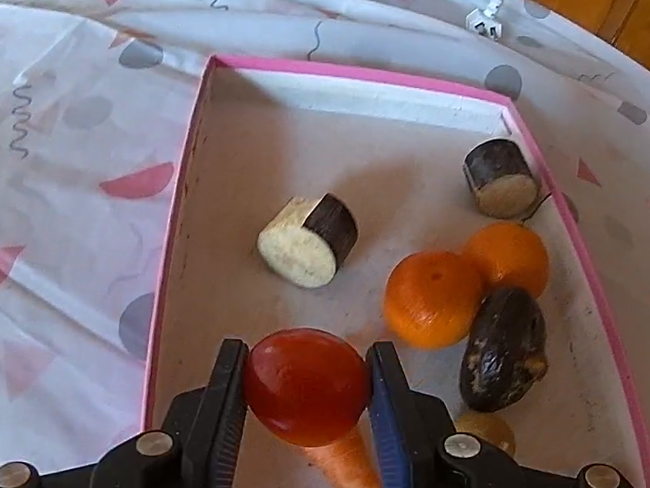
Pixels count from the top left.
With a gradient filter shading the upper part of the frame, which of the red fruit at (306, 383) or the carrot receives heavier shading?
the red fruit
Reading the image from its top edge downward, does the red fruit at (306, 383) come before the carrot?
yes
